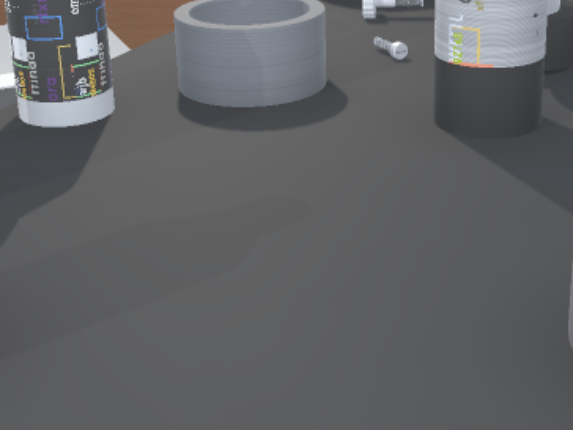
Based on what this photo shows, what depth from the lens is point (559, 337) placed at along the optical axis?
1.316 feet

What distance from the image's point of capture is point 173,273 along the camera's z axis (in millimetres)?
458

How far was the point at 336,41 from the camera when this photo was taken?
30.63 inches

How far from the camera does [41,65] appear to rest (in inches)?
24.22

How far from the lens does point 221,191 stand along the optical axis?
1.757ft

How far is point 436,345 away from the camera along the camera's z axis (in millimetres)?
399

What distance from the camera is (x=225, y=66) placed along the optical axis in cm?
64.3

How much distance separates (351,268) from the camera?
1.497 ft

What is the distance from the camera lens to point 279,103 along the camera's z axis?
654mm
